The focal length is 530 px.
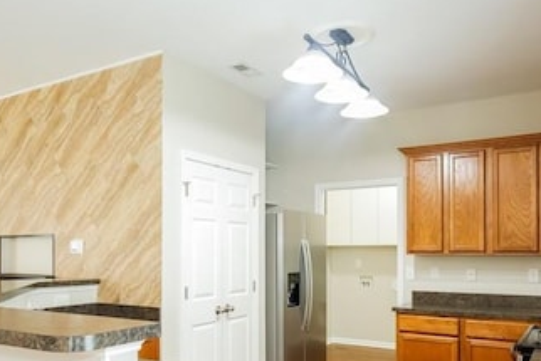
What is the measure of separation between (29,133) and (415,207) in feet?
11.2

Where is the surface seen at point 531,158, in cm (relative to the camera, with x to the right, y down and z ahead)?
(208, -15, 435)

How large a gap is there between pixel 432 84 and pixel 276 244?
187 cm

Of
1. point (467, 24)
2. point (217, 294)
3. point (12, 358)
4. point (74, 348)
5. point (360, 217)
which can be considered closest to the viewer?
point (74, 348)

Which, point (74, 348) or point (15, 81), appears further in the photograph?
point (15, 81)

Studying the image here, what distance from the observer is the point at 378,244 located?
7047 millimetres

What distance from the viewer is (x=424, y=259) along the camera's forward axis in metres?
4.99

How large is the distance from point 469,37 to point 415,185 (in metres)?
1.56

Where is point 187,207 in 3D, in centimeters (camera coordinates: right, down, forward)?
(-61, 21, 381)

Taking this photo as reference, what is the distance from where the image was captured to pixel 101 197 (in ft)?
12.8

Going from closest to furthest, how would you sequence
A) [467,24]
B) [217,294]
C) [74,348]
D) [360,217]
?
1. [74,348]
2. [467,24]
3. [217,294]
4. [360,217]

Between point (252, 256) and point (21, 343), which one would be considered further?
point (252, 256)

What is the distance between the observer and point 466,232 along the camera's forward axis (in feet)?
14.9

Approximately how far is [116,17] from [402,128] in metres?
3.16

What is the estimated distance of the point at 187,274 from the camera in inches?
147

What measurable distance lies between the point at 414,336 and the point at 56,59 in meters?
3.53

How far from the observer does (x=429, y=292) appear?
487 cm

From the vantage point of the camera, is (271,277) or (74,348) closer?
(74,348)

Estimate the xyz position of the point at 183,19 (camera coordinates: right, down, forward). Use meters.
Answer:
(-0.52, -0.94, 3.22)

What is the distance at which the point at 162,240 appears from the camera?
356 cm

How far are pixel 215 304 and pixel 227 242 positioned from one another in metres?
0.52

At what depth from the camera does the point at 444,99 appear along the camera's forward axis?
4.99 meters

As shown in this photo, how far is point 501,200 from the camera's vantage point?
4435 mm
